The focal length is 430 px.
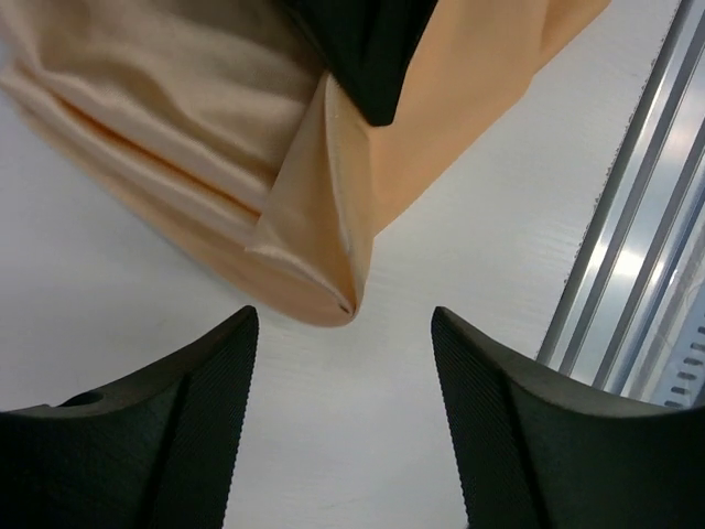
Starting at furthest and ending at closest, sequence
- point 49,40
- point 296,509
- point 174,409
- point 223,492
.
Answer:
point 296,509 > point 49,40 > point 223,492 > point 174,409

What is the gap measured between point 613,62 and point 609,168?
0.058 metres

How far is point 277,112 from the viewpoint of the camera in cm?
20.8

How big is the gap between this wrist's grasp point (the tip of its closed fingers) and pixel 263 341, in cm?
9.8

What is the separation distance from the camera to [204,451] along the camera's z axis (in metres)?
0.097

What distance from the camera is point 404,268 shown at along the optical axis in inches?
9.50

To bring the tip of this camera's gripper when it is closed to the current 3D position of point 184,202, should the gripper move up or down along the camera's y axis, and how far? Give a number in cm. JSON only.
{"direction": "up", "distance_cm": 4.9}

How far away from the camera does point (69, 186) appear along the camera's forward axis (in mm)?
198

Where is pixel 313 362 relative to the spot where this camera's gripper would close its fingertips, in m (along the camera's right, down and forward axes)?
(-0.019, 0.035, 0.093)

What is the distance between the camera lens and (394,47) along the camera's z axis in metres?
0.184

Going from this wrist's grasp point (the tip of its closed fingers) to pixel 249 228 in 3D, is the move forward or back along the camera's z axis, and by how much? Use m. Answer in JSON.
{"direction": "forward", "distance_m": 0.060}

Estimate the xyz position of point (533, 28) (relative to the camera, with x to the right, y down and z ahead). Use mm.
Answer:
(89, -117, 210)

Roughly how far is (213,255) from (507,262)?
0.165 m

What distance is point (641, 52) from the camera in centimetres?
24.2

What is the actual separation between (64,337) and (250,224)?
4.30 inches

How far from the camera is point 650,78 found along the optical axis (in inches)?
9.69

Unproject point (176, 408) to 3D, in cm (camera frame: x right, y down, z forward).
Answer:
(-3.3, 2.7, 8.1)

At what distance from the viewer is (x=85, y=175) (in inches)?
7.82

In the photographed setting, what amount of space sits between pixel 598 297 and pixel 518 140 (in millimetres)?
115

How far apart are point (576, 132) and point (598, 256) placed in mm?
77

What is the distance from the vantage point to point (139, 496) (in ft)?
0.226

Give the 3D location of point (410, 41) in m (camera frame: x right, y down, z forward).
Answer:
(0.024, -0.096, 0.183)

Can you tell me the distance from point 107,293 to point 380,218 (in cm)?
14.2

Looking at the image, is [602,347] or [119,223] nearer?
[119,223]

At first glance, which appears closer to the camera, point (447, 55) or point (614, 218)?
point (447, 55)

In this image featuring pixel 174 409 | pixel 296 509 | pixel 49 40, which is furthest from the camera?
pixel 296 509
